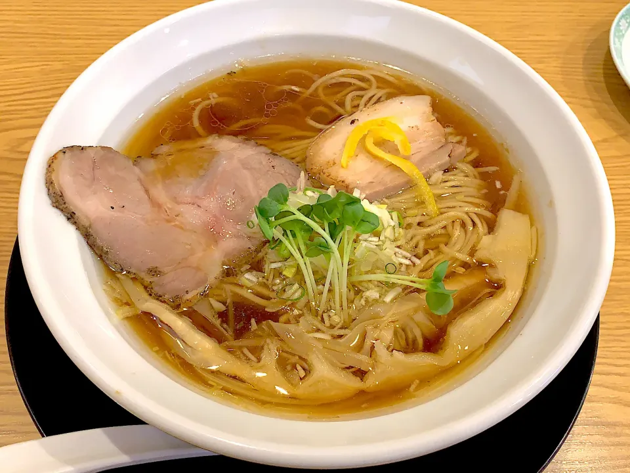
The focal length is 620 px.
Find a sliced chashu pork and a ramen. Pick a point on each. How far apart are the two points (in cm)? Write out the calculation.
Sliced chashu pork: at (168, 207), depth: about 23.4 cm
Ramen: at (306, 234), depth: about 21.6 cm
Difference across the image: about 5.3 cm
Depth difference = 23.4 - 21.6 = 1.8 cm
Distance = sqrt(difference across the image^2 + depth difference^2) = sqrt(5.3^2 + 1.8^2) = 5.6 cm
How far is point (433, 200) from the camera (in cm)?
24.4
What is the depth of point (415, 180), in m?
0.245
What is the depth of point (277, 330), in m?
0.220
